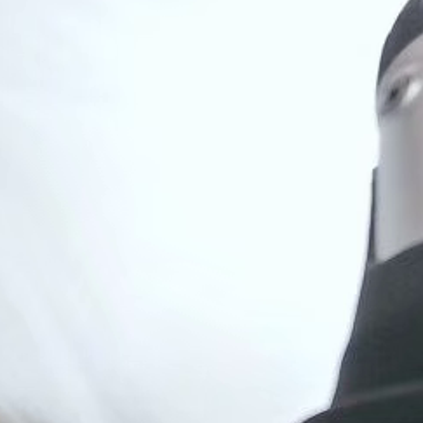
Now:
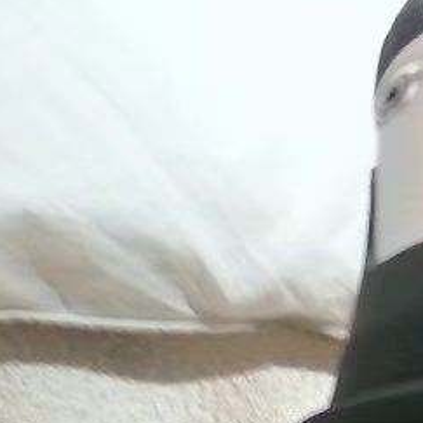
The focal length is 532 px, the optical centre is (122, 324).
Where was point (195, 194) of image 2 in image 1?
[96, 396]
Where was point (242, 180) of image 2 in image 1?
[145, 390]
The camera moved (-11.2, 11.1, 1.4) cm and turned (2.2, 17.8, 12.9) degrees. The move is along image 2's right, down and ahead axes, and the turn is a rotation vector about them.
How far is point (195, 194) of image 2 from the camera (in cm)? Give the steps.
Same point in image 1: (96, 396)
Lens distortion: small
Without the rotation = (96, 396) rotated by (-2.2, -17.8, -12.9) degrees = (-56, 446)
Parallax in y = 446 - 194 = 252 px
Pixels from centre = 446 - 324 = 122 px
Depth = (focal length * move down - pixels from centre * move ahead) / parallax = (532 * 11.1 - 122 * 1.4) / 252 = (5905.2 - 170.8) / 252 = 5734.4 / 252 = 22.8 cm
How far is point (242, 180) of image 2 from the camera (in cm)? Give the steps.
Same point in image 1: (145, 390)
Lens distortion: small
Without the rotation = (145, 390) rotated by (-2.2, -17.8, -12.9) degrees = (-5, 425)
Parallax in x = -5 - 242 = -247 px
Pixels from centre = -5 - 122 = -127 px
Depth = (focal length * move right - pixels from centre * move ahead) / parallax = (532 * (-11.2) - (-127) * 1.4) / (-247) = (-5958.4 - (-177.8)) / (-247) = -5780.6 / (-247) = 23.4 cm
